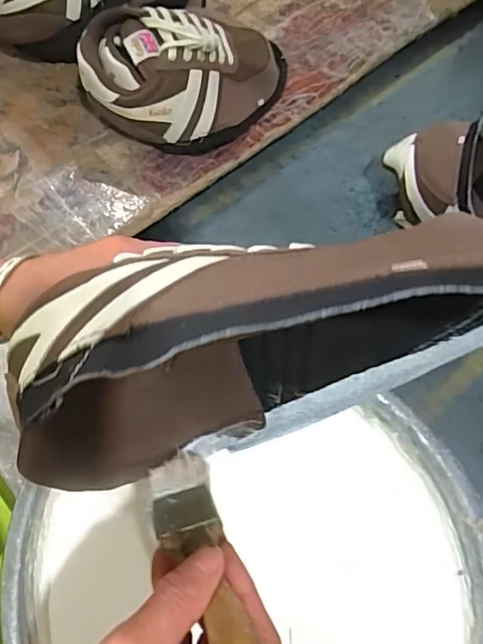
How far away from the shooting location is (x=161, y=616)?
8.44 inches

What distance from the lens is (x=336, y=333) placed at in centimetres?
29.4

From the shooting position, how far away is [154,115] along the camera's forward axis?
21.51 inches

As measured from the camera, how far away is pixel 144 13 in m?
0.544

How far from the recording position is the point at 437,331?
27.9cm

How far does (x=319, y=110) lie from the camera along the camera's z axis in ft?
2.286

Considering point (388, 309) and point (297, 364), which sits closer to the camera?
point (388, 309)

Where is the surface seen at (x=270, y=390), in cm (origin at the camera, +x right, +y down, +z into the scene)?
(1.2, 4.1, 32.4)

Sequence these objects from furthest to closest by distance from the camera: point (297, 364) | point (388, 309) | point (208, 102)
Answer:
point (208, 102)
point (297, 364)
point (388, 309)

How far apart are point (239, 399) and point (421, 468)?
0.176 m

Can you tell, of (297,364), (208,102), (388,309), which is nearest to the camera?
(388,309)

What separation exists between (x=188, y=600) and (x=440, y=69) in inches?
32.28

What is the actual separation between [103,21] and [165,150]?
0.509ft

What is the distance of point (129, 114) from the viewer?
0.545m

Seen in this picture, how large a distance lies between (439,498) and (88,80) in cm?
51.0

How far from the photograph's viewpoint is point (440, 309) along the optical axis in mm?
268

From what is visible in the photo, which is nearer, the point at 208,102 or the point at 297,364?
the point at 297,364

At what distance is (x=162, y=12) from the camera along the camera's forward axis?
0.550 metres

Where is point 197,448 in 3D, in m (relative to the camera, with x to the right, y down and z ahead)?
(-0.033, 0.080, 0.336)

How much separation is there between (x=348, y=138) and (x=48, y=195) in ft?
1.335

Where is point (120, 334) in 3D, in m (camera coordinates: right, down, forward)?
(-0.046, 0.004, 0.185)

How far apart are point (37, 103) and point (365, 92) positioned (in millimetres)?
446
